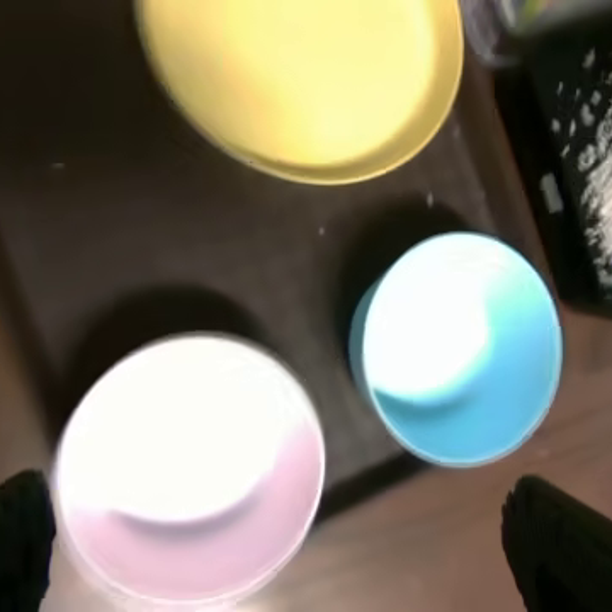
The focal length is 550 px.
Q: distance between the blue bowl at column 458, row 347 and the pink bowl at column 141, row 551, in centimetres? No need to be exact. 21 cm
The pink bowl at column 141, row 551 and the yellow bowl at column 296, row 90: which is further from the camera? The yellow bowl
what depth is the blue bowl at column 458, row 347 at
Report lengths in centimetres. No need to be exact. 34 cm
